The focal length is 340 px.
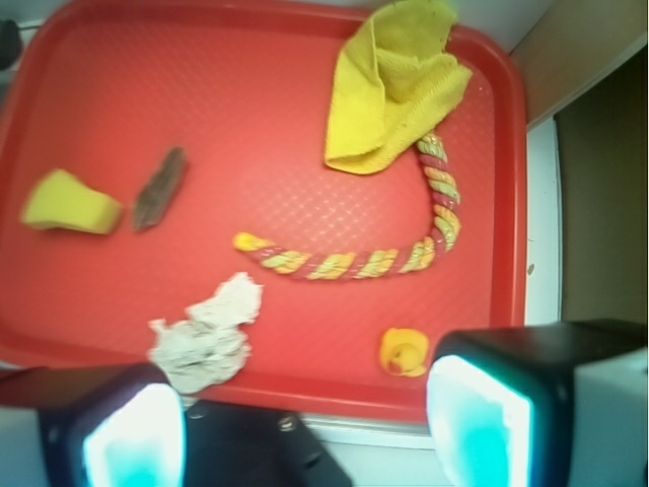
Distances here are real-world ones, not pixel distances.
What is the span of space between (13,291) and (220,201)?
0.172m

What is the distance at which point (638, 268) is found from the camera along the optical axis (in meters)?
0.189

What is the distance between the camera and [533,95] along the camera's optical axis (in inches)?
9.77

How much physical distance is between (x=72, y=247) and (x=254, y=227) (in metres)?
0.136

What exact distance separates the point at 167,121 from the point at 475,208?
245mm

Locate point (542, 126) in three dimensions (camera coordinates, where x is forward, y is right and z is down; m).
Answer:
(0.268, 0.197, -0.103)

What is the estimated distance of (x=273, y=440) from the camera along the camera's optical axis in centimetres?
21.0

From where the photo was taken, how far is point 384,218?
248 millimetres

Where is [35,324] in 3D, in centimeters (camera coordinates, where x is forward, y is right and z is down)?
(23.2, -20.1, 5.6)

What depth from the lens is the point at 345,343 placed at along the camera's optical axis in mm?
237

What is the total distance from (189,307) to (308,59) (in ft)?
0.695

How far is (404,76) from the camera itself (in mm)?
239

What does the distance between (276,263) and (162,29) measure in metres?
0.217

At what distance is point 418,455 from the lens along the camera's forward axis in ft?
0.765

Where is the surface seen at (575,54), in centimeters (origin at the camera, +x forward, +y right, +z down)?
(20.3, 18.1, -13.1)

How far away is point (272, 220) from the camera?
0.801ft

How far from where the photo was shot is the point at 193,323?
0.736 feet

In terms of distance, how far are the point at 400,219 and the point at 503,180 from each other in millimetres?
87
